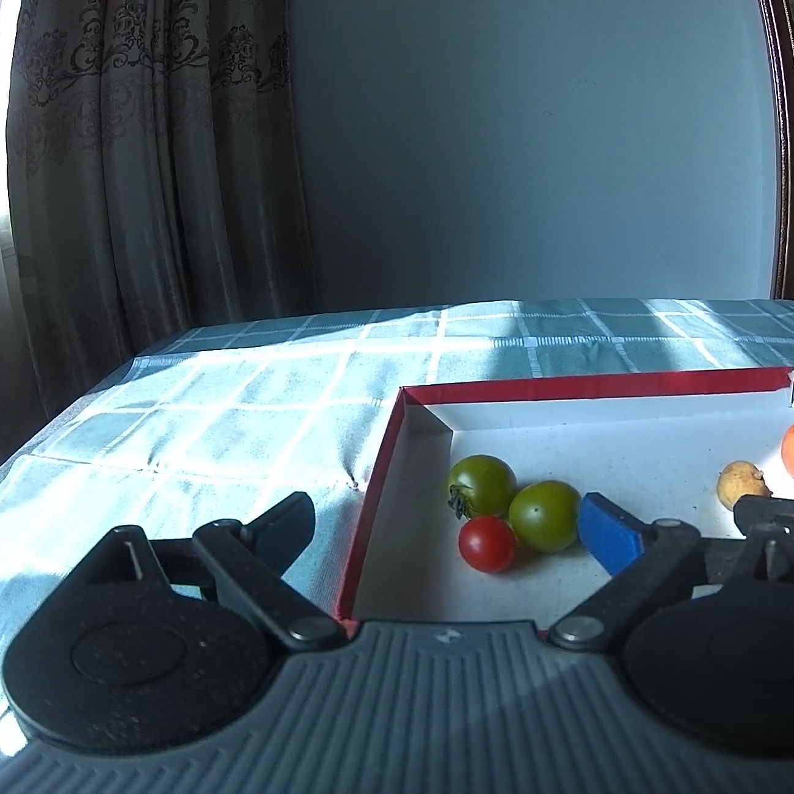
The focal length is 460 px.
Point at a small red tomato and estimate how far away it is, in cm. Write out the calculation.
Pixel: (488, 544)
Endpoints: (458, 544), (516, 544)
Span in pixels = 516 - 458 = 58 px
Physical span ≈ 2.5 cm
Depth = focal length * physical span / span in pixels = 460 * 2.5 / 58 = 19.8 cm
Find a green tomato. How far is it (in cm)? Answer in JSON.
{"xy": [543, 513], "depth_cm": 19.2}
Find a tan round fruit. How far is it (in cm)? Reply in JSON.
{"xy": [739, 478], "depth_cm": 20.3}
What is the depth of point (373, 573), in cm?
18.6
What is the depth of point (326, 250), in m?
1.220
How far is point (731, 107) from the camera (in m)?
0.745
